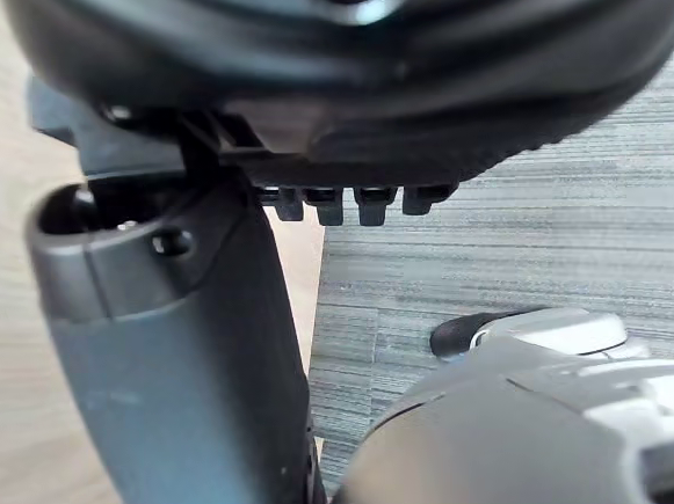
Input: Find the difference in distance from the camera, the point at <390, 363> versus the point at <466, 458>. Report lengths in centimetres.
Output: 49.6 cm
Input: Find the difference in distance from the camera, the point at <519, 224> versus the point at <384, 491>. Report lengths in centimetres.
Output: 47.5 cm
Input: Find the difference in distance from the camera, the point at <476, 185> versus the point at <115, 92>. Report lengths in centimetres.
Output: 52.6 cm
